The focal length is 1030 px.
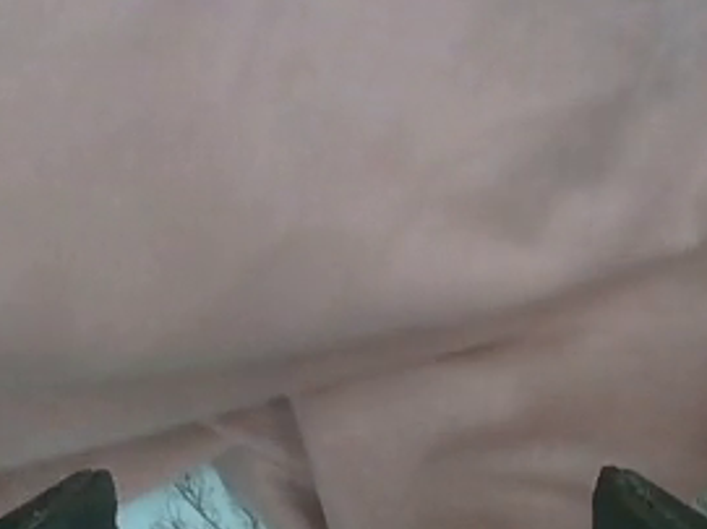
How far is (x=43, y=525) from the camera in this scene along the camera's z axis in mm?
115

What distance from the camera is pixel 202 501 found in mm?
303

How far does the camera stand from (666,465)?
0.250 meters

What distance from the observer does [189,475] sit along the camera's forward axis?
12.06 inches
